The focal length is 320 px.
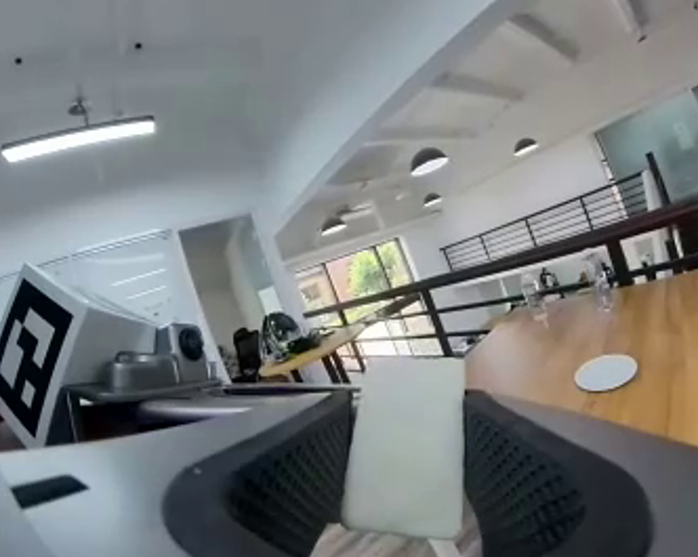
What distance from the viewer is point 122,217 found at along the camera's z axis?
10.034ft

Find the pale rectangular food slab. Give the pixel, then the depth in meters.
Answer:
(411, 446), 0.104 meters

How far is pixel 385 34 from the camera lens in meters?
1.590

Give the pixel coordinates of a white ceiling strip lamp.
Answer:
(78, 137)

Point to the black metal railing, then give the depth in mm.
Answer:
[657, 244], 3239 mm

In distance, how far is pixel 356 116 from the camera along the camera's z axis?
2015 mm

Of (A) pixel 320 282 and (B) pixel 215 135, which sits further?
(A) pixel 320 282

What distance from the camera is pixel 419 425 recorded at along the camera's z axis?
104 mm

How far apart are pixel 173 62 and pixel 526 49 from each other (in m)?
4.787

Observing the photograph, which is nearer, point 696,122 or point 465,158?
point 696,122

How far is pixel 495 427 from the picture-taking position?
3.39 inches

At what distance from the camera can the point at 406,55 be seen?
1504 mm

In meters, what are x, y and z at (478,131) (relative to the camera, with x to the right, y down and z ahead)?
(2.636, -3.079, 5.824)

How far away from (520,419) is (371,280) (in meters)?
7.022

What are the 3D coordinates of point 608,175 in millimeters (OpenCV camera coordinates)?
(4887, -1907, 4599)

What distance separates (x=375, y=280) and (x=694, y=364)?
671.3cm

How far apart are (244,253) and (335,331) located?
2.011m

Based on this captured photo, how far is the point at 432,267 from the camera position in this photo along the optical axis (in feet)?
24.525

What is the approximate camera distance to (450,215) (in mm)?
7576

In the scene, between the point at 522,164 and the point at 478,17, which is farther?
the point at 522,164
